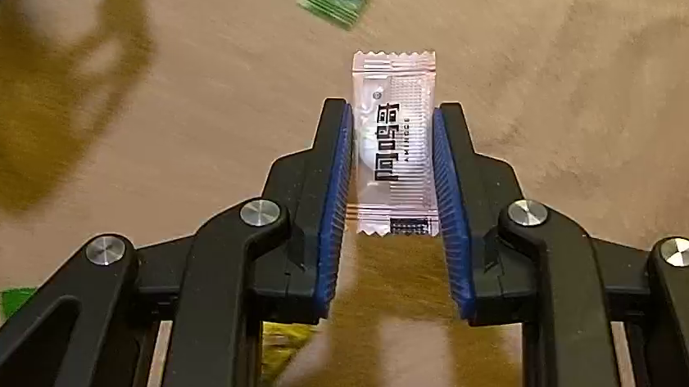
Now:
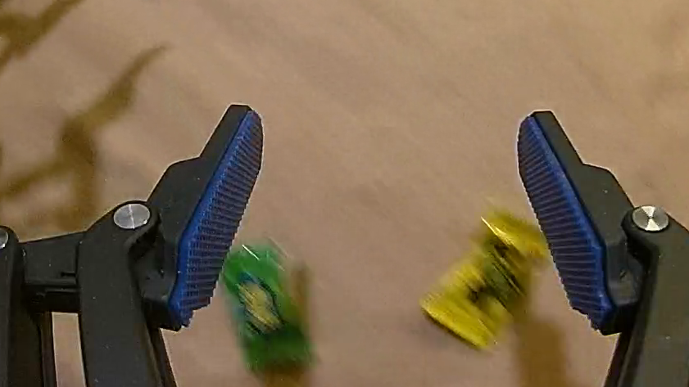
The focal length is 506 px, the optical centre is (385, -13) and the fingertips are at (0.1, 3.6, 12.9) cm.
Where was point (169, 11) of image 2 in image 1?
out of view
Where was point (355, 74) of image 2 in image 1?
[126, 111]
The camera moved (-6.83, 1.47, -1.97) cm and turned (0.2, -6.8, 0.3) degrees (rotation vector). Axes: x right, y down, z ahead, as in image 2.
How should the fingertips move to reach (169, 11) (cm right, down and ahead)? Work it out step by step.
Match in image 1: out of view, so can't triangulate
Estimated depth: about 23.1 cm
Right of the camera: about -10.6 cm
Down from the camera: about 1.2 cm
Offset = (right, down, depth) - fingertips = (-10.6, 1.2, 23.1) - (0.1, 3.6, 12.9) = (-10.7, -2.4, 10.2) cm
Between the fingers? no
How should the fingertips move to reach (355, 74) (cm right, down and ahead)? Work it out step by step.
Match in image 1: (126, 111)
Lens distortion: too large to triangulate
Estimated depth: about 20.6 cm
Right of the camera = (x - centre x) * depth / focal length = (355 - 385) * 20.6 / 506 = -1.2 cm
Down from the camera = (y - centre y) * depth / focal length = (74 - (-13)) * 20.6 / 506 = 3.5 cm
Offset = (right, down, depth) - fingertips = (-1.2, 3.5, 20.6) - (0.1, 3.6, 12.9) = (-1.3, -0.1, 7.7) cm
Between the fingers? no
